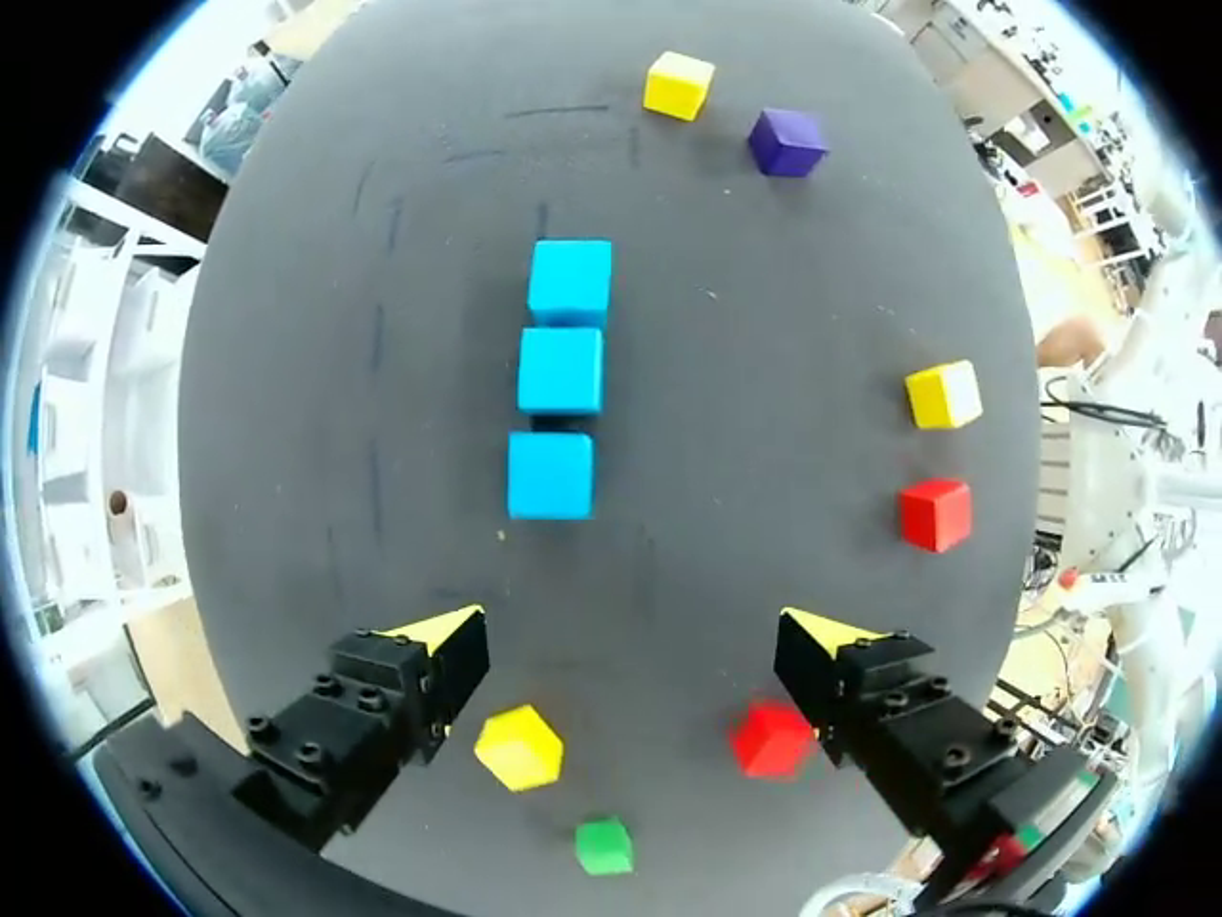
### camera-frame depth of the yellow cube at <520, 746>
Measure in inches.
5.9 inches

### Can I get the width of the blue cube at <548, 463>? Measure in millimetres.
31 millimetres

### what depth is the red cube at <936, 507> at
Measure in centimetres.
15.7 centimetres

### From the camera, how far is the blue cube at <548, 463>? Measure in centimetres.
14.3 centimetres

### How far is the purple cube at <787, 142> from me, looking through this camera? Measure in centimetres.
14.1 centimetres

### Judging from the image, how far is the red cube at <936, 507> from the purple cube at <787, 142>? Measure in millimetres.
198 millimetres

